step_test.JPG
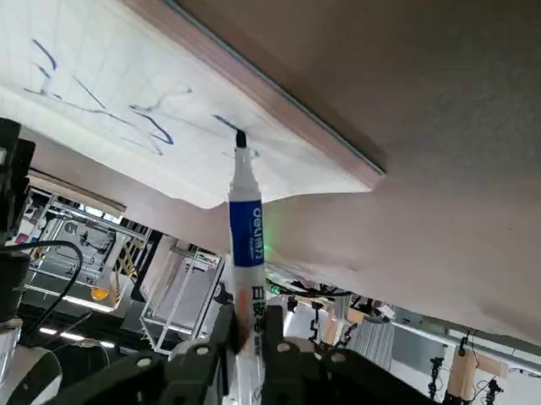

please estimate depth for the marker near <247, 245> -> 12.6 cm
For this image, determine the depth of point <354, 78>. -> 9.8 cm
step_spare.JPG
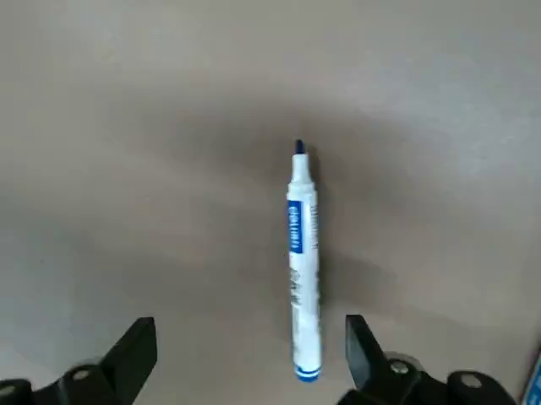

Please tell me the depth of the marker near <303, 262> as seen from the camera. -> 17.5 cm
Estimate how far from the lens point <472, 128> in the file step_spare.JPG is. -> 15.0 cm
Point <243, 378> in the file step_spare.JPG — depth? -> 21.3 cm
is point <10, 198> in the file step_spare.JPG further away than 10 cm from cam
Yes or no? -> yes
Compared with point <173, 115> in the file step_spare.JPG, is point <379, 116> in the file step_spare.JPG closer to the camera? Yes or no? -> yes
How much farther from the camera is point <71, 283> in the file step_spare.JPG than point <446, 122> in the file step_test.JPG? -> 13.1 cm
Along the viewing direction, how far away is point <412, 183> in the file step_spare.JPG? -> 16.2 cm
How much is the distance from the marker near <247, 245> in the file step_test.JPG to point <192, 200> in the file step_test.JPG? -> 20.0 cm
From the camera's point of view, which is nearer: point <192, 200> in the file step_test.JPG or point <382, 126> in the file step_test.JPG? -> point <382, 126> in the file step_test.JPG
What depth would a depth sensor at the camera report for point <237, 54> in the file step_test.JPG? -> 10.3 cm
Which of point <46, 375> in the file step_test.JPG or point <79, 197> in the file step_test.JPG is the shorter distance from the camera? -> point <46, 375> in the file step_test.JPG
